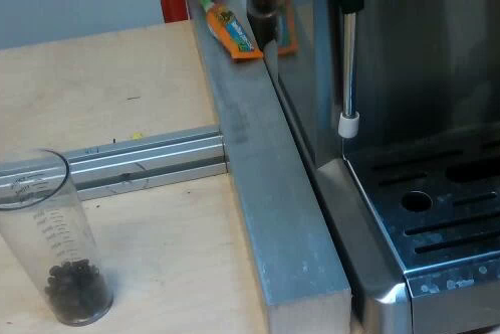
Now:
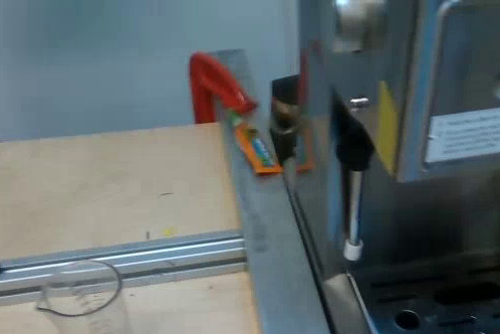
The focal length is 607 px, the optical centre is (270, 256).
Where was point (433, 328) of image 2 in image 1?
[447, 208]
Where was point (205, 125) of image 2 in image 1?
[176, 23]
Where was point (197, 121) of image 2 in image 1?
[167, 19]
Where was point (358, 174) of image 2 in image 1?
[352, 18]
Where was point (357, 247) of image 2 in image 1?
[354, 121]
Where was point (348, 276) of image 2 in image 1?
[345, 160]
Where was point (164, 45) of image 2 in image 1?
out of view
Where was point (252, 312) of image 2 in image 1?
[236, 216]
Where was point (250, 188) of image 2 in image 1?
[227, 76]
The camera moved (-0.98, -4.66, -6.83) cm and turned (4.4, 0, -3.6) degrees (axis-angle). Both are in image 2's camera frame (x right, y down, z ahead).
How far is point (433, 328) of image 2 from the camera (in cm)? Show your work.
Match in image 1: (447, 208)
Lens distortion: small
Without the rotation = (447, 208) rotated by (-4.4, 0, 3.6) degrees = (448, 266)
Shift in y = 266 - 328 = -62 px
Pixels from centre = 266 - 256 = 10 px
Depth = (focal length * move down - pixels from centre * move ahead) / shift = (607 * (-4.66) - 10 * (-6.83)) / (-62) = (-2828.62 - (-68.3)) / (-62) = -2760.32 / (-62) = 44.5 cm
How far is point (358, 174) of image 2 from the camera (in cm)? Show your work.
Match in image 1: (352, 18)
Lens distortion: small
Without the rotation = (352, 18) rotated by (-4.4, 0, 3.6) degrees = (363, 76)
Shift in y = 76 - 174 = -98 px
Pixels from centre = 76 - 256 = -180 px
Depth = (focal length * move down - pixels from centre * move ahead) / shift = (607 * (-4.66) - (-180) * (-6.83)) / (-98) = (-2828.62 - 1229.4) / (-98) = -4058.02 / (-98) = 41.4 cm
